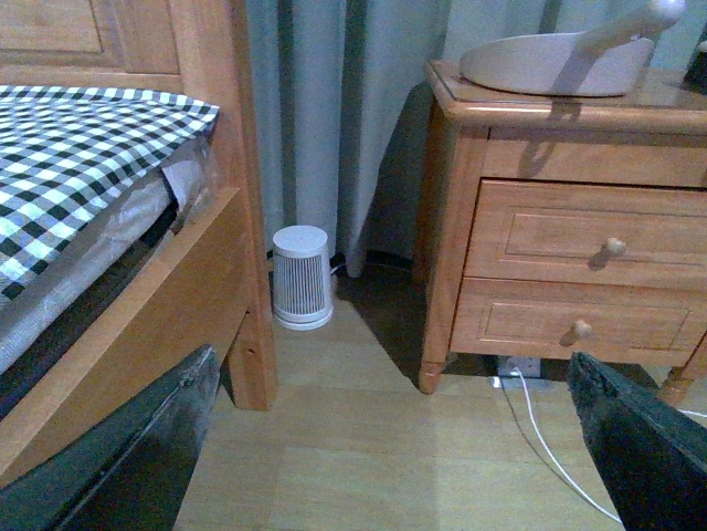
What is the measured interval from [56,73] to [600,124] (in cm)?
60.4

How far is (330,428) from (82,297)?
511 mm

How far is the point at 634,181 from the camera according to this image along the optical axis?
20.85 inches

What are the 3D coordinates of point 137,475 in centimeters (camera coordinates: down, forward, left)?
(3.3, 7.1, 3.5)

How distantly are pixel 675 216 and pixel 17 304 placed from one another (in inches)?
26.61

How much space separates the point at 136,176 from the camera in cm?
34.0

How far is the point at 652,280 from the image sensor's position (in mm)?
600

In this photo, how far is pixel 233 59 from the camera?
1.448ft

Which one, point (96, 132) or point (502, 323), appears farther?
point (502, 323)

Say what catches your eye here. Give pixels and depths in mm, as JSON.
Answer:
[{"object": "bare wood floor", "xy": [365, 444], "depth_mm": 705}, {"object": "wooden nightstand", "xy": [574, 221], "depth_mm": 567}, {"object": "black-and-white checked cover", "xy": [77, 145], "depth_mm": 322}, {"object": "gray curtain", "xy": [322, 111], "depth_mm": 847}, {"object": "wooden bed", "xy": [211, 300], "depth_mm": 437}, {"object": "small white ribbed can", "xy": [301, 278], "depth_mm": 875}]

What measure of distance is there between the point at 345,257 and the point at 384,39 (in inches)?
18.74

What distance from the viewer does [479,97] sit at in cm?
51.1

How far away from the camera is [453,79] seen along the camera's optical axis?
624mm

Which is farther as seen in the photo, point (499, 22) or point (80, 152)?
point (499, 22)

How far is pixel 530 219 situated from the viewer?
1.877ft

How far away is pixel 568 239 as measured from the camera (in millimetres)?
581

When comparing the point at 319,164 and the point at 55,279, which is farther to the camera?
the point at 319,164

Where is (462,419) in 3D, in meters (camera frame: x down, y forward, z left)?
(0.249, 0.741, -0.184)
